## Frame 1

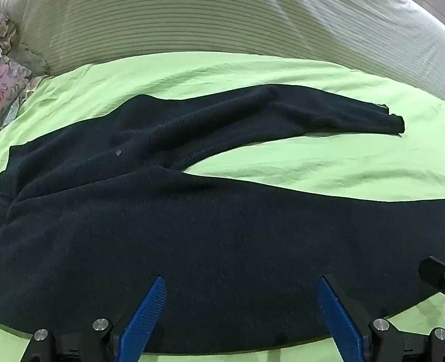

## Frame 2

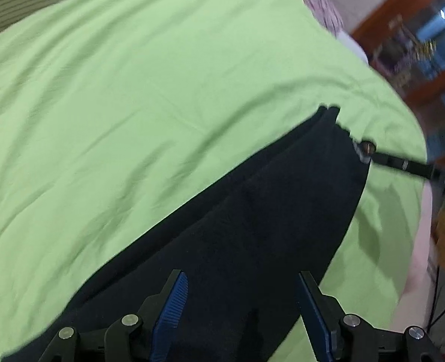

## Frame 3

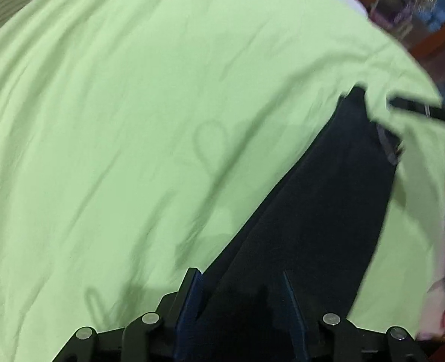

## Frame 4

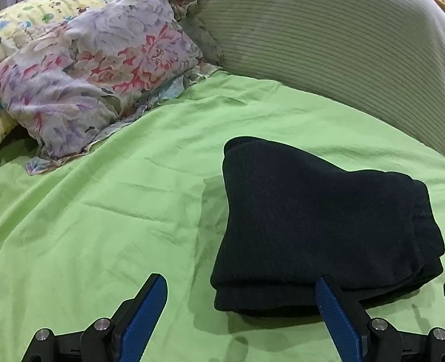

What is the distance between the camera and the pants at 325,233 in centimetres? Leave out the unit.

15.8

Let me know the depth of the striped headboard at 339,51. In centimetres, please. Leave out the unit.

35.0

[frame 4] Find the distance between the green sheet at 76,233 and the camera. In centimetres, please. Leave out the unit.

19.8

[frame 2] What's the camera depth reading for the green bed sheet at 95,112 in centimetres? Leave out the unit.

19.5

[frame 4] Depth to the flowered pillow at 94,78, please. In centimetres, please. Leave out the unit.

28.0

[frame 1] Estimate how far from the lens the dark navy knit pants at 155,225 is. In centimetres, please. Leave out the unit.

19.3

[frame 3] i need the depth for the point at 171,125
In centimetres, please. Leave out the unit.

18.4

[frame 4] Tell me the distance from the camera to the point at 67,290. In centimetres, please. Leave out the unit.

15.6

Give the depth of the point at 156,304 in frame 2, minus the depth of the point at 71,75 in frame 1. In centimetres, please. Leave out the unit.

-30.1

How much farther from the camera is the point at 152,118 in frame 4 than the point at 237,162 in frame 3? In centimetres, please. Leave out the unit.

13.8

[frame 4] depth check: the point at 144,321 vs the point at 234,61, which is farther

point at 234,61

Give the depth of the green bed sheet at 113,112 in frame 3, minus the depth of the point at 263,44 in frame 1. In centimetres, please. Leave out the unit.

-27.8

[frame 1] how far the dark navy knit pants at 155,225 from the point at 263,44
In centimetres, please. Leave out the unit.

45.2

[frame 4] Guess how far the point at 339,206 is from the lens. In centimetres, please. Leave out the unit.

17.1

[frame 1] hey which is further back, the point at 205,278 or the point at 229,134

point at 229,134

